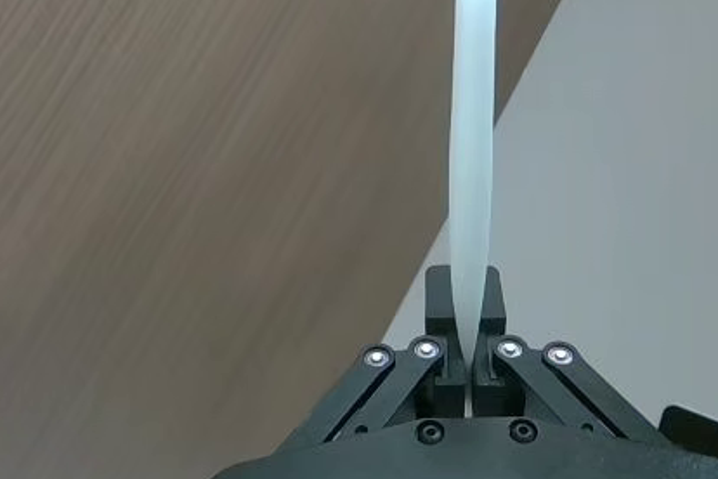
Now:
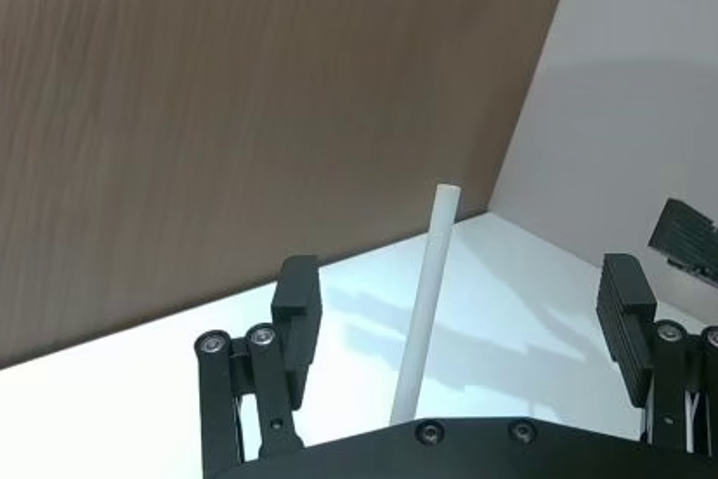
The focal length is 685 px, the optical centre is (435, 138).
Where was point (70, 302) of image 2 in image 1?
out of view
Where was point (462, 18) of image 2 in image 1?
[302, 331]
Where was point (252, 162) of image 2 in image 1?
out of view
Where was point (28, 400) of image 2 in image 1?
out of view
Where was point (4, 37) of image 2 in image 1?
out of view
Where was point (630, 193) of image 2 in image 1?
out of view
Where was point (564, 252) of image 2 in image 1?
out of view
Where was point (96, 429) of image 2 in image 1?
out of view
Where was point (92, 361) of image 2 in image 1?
out of view
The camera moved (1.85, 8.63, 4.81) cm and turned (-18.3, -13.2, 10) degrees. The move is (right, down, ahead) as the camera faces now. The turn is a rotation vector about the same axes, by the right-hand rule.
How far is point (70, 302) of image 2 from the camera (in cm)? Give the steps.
Match in image 1: out of view, so can't triangulate
Depth by eye ≈ 40.3 cm
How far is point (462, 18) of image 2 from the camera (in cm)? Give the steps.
Match in image 1: (302, 331)
Lens distortion: small
Corrected for the turn = (302, 331) rotated by (18.3, 13.2, -10) degrees = (479, 112)
Parallax in y = 112 − 18 = 94 px
Pixels from centre = 112 − 138 = -26 px
Depth = (focal length × move down − pixels from centre × move ahead) / parallax = (685 × 8.63 − (-26) × 4.81) / 94 = (5911.55 − (-125.06)) / 94 = 6036.61 / 94 = 64.2 cm
